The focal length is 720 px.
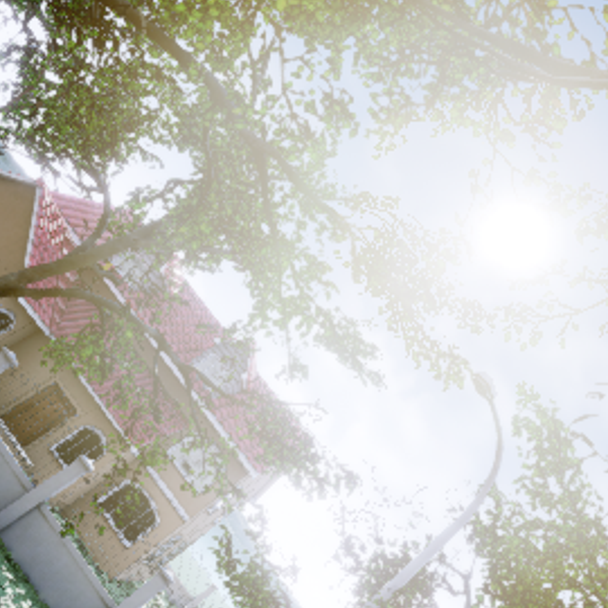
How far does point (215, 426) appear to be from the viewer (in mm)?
31275

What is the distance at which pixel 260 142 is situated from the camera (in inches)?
428

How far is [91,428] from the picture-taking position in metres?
29.6

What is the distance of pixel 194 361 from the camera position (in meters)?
32.8

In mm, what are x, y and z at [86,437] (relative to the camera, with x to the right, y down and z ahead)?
(-7534, 4820, 29500)

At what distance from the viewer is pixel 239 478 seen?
31219 mm

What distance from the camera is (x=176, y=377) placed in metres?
32.2

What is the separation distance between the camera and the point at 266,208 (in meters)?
11.5

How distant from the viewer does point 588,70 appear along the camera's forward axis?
6.14 m

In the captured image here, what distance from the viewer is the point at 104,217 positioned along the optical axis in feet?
72.6
